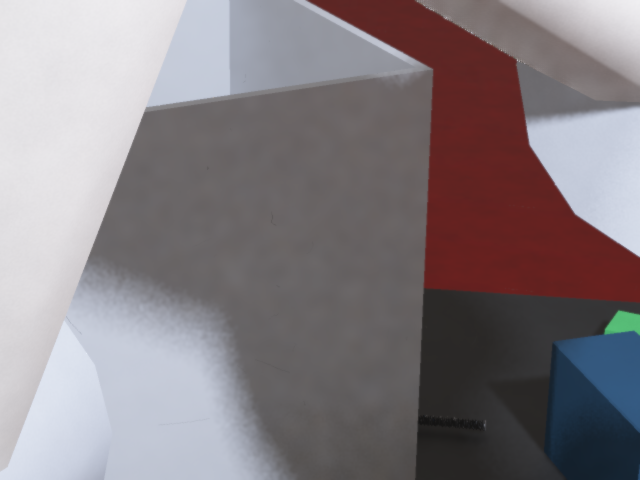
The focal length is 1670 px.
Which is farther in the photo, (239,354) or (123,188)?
(239,354)

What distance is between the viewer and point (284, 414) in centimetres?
72.8

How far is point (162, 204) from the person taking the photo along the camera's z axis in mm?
661

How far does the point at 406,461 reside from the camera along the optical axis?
30.33 inches

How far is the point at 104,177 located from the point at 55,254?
2.4cm

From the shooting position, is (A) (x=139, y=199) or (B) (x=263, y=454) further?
(B) (x=263, y=454)

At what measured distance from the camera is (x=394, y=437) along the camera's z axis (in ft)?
2.499

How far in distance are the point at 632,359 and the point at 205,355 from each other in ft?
0.728

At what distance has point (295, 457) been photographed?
0.739m

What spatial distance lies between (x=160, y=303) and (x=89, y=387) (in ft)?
0.487

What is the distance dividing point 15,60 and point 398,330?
1.238 ft

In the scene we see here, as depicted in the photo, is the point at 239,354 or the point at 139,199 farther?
the point at 239,354

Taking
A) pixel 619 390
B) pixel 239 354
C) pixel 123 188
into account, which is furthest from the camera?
pixel 619 390

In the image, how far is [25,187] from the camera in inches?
16.14

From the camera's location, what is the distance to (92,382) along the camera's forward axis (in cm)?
53.2

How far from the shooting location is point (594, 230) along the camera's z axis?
2961mm

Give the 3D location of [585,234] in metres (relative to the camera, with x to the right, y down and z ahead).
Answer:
(0.469, -0.010, 2.944)

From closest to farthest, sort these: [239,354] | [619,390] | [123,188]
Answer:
1. [123,188]
2. [239,354]
3. [619,390]

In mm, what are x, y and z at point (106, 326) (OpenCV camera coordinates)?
(-86, 35, 670)

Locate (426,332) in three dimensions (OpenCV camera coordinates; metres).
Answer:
(0.061, 0.053, 0.963)

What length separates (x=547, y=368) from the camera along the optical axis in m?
0.924

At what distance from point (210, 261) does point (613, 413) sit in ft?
0.678

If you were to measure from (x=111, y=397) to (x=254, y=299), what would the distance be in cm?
7.2
